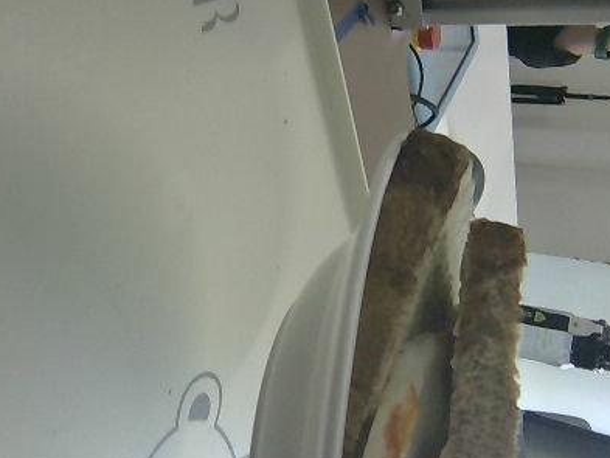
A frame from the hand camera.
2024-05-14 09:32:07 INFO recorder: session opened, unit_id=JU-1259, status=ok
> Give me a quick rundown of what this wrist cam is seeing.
The view is turned sideways, with a pale surface with grey printed markings filling the left side. Next to it is a white dish holding browned bread with a pale filling that has an orange-red patch. Behind that there are cables, a bit of red and yellow hardware, and other equipment.
> Camera-to-stacked bread at (483, 392) range? Give it in meters.
0.170 m
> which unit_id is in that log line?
The unit_id is JU-1259.
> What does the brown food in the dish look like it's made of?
It looks like bread with a browned crust.
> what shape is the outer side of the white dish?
It's curved, like the side of a bowl or plate.
> Estimate the distance between the camera and pixel (124, 28). Give it in meters.
0.247 m
